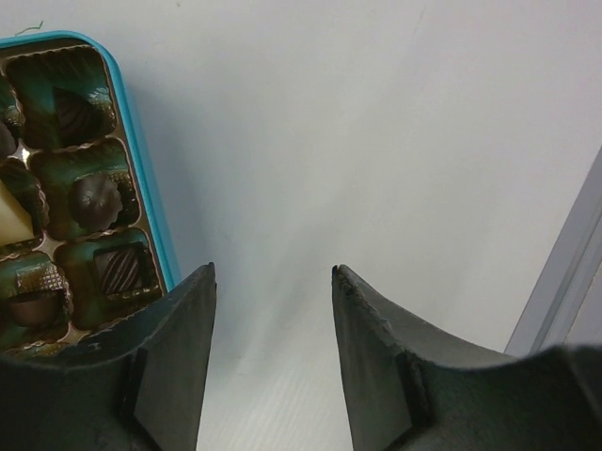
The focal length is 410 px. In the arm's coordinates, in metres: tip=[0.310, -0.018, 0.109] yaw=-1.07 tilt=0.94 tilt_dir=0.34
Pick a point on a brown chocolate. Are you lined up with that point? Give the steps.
Brown chocolate: pixel (34, 305)
Where the gripper would land if lowered straight down: (238, 259)
Gap right in the picture ≈ -0.105 m
Gap up in the picture ≈ -0.020 m
Picture right, in the arm's axes = (cos(yaw), sin(yaw)) = (cos(-1.07), sin(-1.07)) = (0.480, -0.877)
Picture up, in the arm's axes = (-sin(yaw), cos(yaw)) = (0.877, 0.480)
Move = gap right * picture right + gap up * picture up = -0.105 * (0.480, -0.877) + (-0.020) * (0.877, 0.480) = (-0.068, 0.082) m
New position = tip + move = (0.310, -0.018) + (-0.068, 0.082) = (0.242, 0.064) m
Length of the move = sqrt((-0.068)^2 + 0.082^2) = 0.107 m
Lined up (within 0.02 m)? 0.107 >= 0.02, so no
